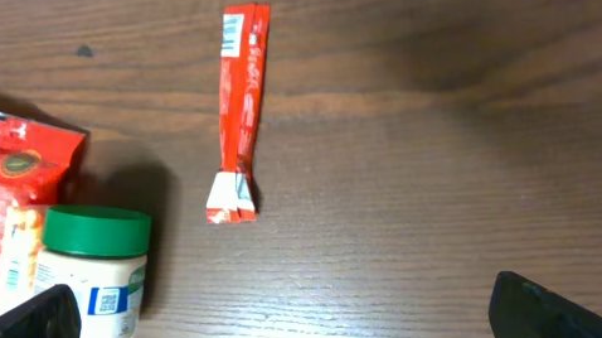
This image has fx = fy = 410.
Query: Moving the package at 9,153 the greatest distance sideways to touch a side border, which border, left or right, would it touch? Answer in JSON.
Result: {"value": "right"}
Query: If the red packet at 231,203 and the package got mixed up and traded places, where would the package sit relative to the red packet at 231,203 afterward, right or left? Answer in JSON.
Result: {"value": "right"}
